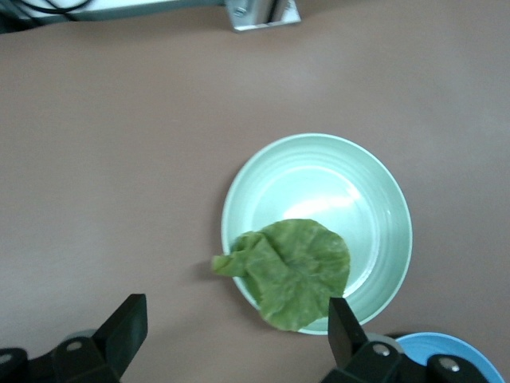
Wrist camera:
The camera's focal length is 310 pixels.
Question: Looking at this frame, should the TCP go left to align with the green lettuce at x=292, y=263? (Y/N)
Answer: N

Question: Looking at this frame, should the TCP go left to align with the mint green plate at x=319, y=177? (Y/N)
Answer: N

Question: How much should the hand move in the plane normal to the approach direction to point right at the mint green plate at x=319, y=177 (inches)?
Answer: right: 3.1, up: 2.6

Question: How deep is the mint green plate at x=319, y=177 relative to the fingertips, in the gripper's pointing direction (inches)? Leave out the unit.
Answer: 7.0

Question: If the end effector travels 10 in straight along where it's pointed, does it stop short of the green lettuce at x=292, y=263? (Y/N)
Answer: N

